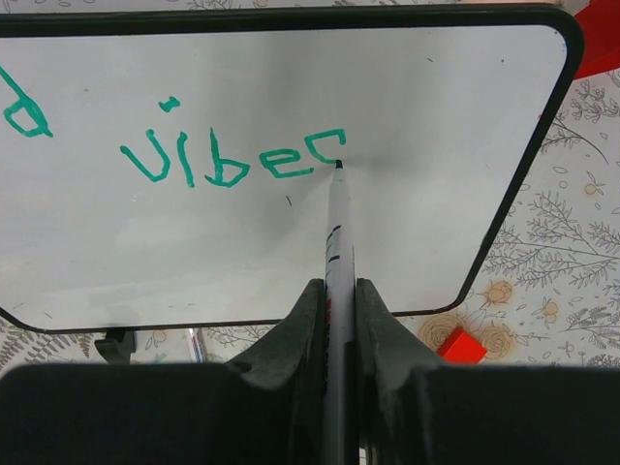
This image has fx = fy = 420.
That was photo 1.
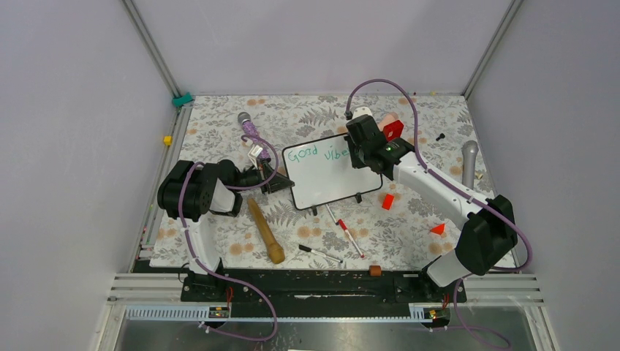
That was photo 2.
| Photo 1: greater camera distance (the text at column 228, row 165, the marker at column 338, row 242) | The text. |
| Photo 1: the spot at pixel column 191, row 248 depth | 224mm. |
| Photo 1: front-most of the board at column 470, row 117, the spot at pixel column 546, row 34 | The spot at pixel column 546, row 34. |
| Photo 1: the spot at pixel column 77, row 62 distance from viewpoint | 141mm. |
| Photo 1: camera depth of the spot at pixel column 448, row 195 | 190mm. |
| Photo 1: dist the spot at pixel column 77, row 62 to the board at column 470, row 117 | 138mm. |
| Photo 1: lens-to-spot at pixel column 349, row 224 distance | 151mm. |
